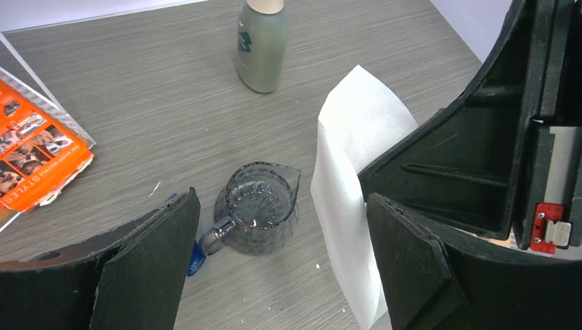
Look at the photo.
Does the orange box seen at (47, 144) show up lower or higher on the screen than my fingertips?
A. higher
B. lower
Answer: A
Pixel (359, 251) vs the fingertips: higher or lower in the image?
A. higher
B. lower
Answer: B
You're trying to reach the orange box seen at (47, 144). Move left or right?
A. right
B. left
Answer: B
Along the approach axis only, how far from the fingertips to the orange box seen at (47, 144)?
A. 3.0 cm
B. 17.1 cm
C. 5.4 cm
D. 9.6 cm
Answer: B
